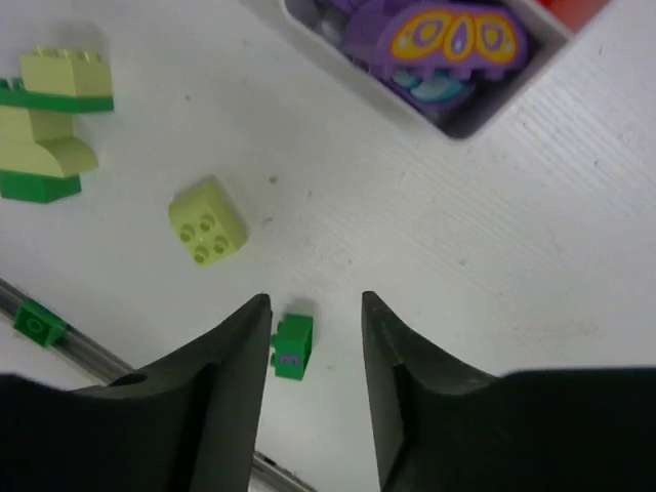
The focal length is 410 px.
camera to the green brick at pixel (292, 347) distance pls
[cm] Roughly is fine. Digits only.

26

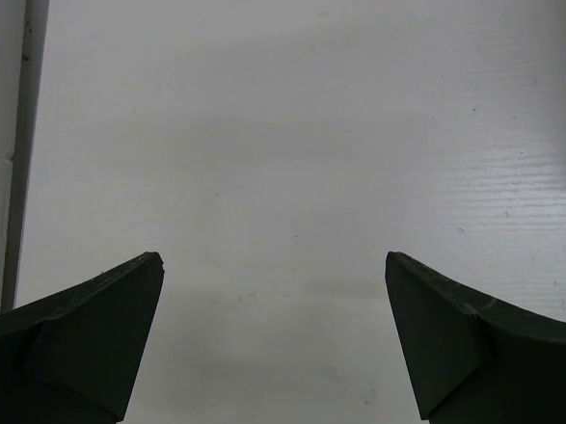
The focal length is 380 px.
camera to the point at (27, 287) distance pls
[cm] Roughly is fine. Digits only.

30

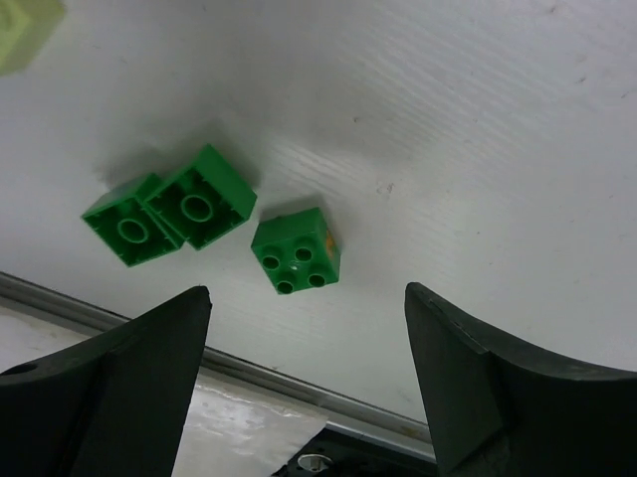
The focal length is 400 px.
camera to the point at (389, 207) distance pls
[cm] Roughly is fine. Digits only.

18

